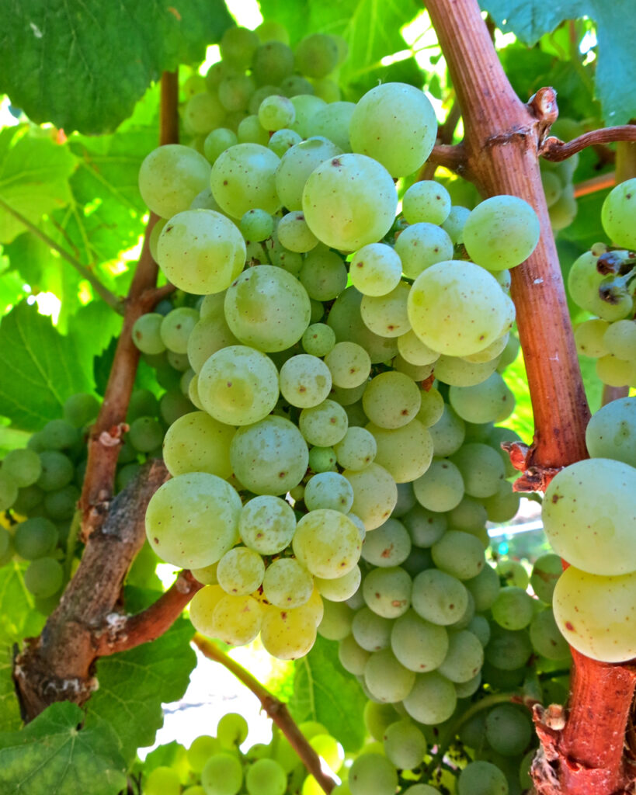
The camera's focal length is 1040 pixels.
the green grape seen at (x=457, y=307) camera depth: 15 cm
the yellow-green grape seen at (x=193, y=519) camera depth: 15 cm
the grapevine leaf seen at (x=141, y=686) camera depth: 25 cm
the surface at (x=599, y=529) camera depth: 14 cm
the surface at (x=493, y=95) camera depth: 18 cm
